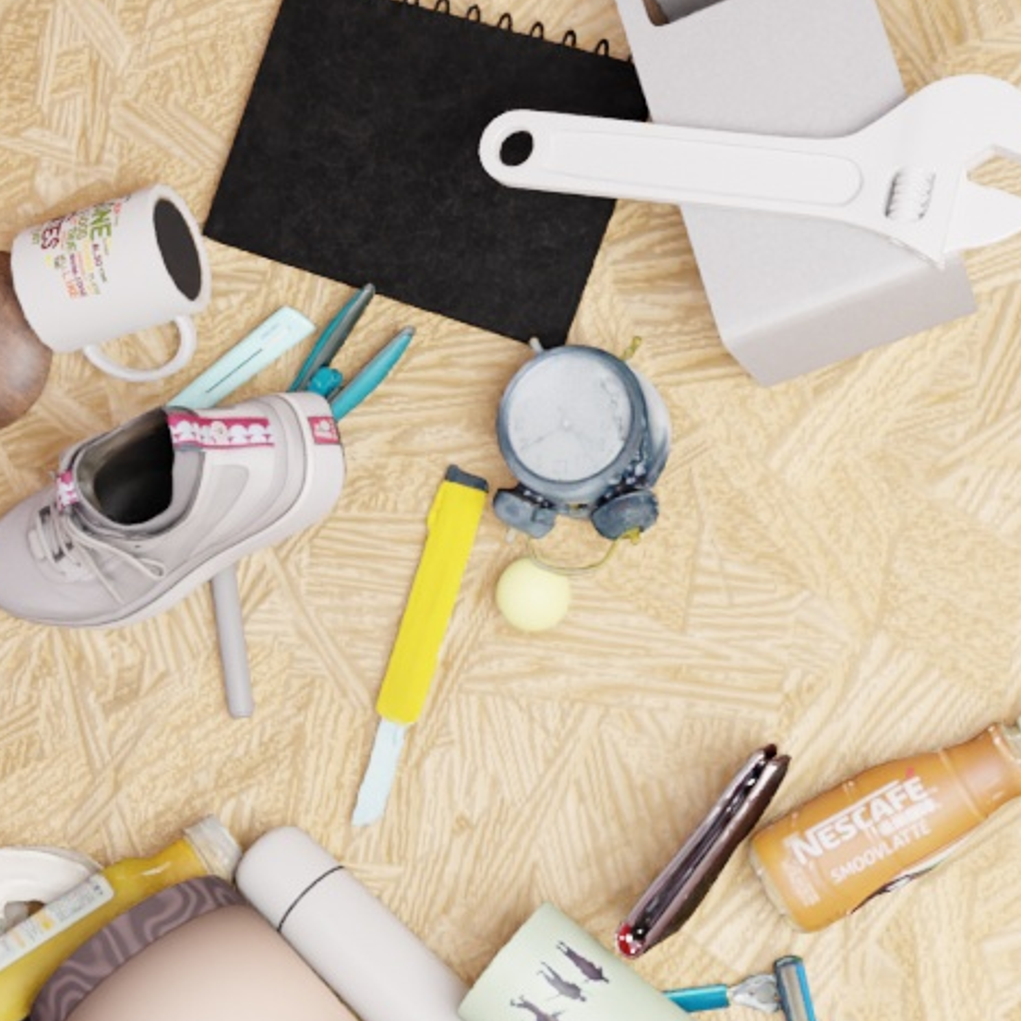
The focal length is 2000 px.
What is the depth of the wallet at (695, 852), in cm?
100.0
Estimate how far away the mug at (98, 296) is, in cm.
116.0
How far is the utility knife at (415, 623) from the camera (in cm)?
110.4
